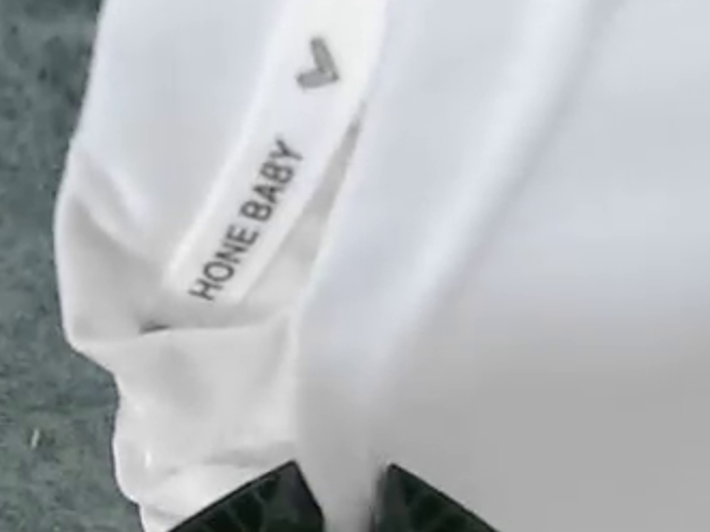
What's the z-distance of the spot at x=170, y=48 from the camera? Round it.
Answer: ~11 centimetres
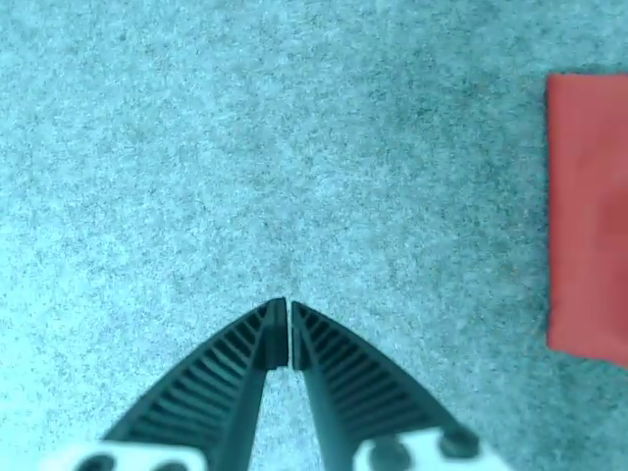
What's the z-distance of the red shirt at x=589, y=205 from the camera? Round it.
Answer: ~25 centimetres
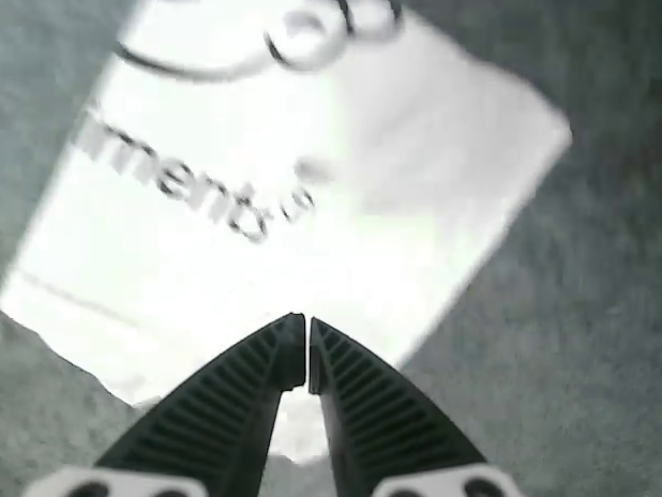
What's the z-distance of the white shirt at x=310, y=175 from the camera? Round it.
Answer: ~19 centimetres
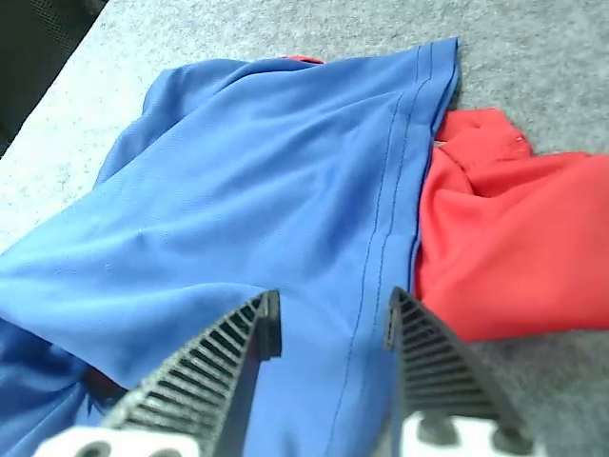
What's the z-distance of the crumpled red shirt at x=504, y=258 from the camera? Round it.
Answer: ~15 centimetres
